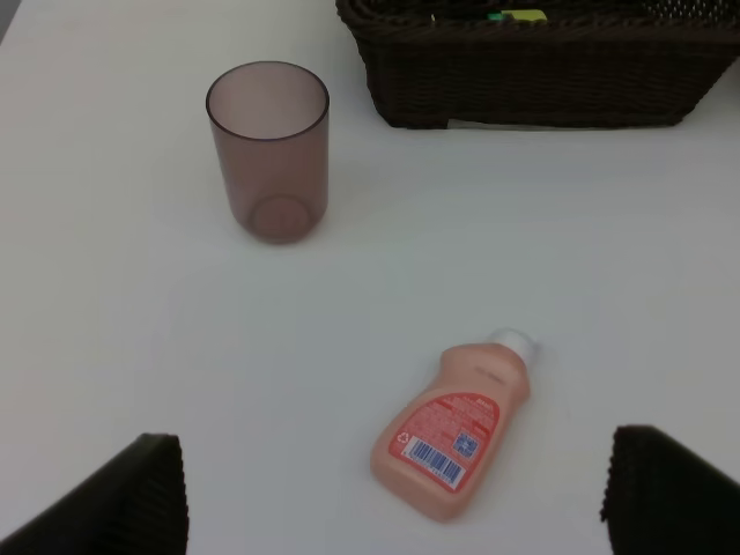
<question>The upright mauve cup near x=269, y=150 is where the pink bottle near x=454, y=428 has to end up. Which way does it move, left or right?</question>
<answer>left</answer>
<question>On screen, relative to the pink bottle near x=454, y=428, is the upright mauve cup near x=269, y=150 up or down?</question>
<answer>up</answer>
<question>Does a forward translation of 0.14 metres leave the gripper's fingertips short of the point level with the upright mauve cup near x=269, y=150? Yes or no?</question>
<answer>yes</answer>
<question>Would 0.1 metres of travel straight ahead put the fingertips further forward than the pink bottle near x=454, y=428? Yes or no?</question>
<answer>no</answer>
